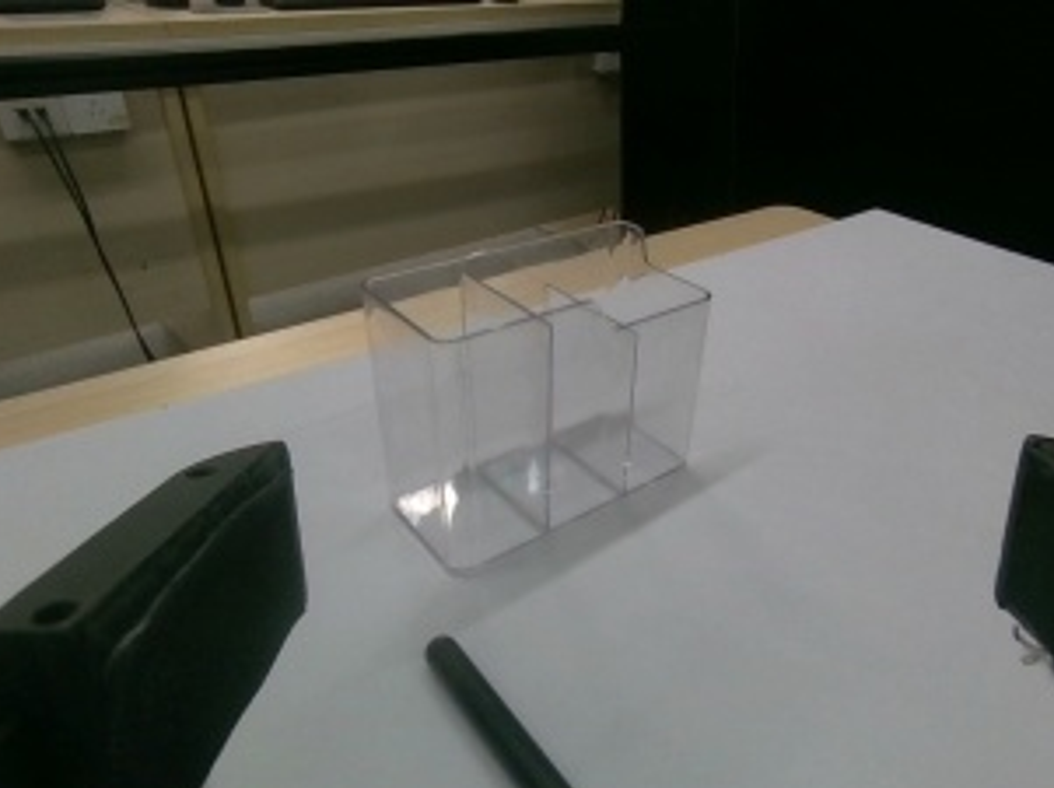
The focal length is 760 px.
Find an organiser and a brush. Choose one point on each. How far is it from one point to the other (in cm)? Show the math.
Organiser: pixel (541, 408), depth ≈ 27.3 cm
Brush: pixel (509, 737), depth ≈ 22.2 cm
Gap across the image ≈ 9.7 cm
Depth gap = 27.3 - 22.2 = 5.1 cm
Distance = √(gap across the image² + depth gap²) = √(9.7² + 5.1²) = 11.0 cm
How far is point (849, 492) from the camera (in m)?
0.342
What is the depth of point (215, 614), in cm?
7.1
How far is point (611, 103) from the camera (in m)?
1.823
